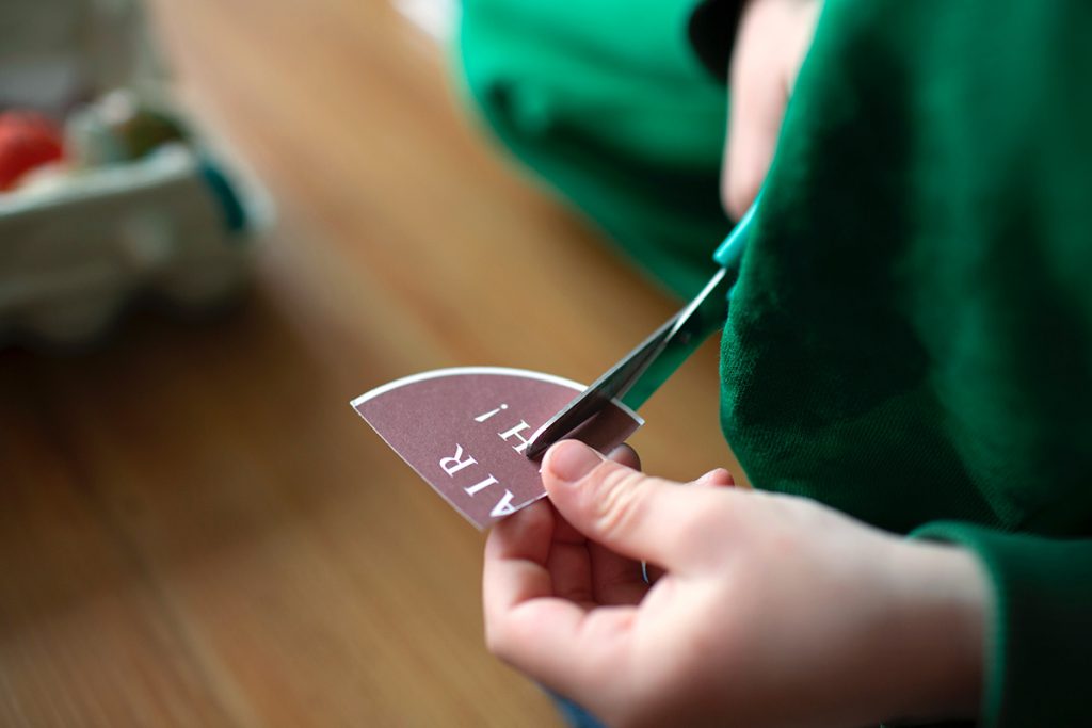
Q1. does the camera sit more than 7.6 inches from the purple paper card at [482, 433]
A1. Yep

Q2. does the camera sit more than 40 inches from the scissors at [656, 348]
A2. Nope

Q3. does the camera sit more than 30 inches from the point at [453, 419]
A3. Nope

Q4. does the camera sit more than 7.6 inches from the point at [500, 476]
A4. Yep

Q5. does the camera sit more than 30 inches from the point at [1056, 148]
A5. Nope

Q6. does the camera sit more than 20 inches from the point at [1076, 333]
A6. Nope

